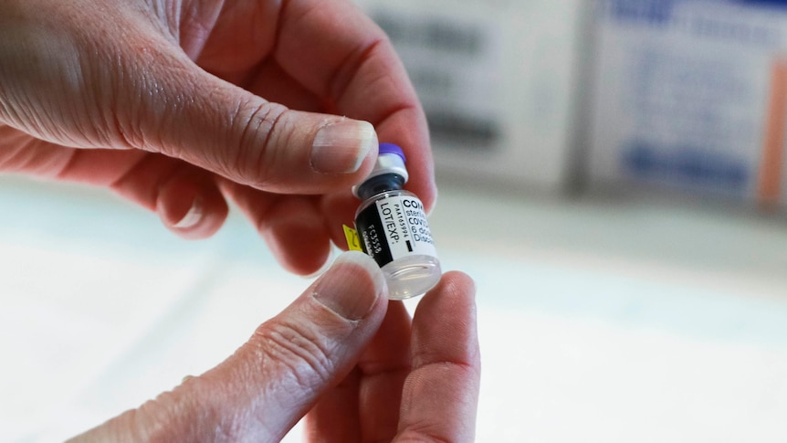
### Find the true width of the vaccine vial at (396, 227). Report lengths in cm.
1.5 cm.

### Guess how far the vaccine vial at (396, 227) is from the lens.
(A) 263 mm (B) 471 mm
(A) 263 mm

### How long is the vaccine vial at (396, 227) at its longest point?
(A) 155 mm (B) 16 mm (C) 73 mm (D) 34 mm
(D) 34 mm

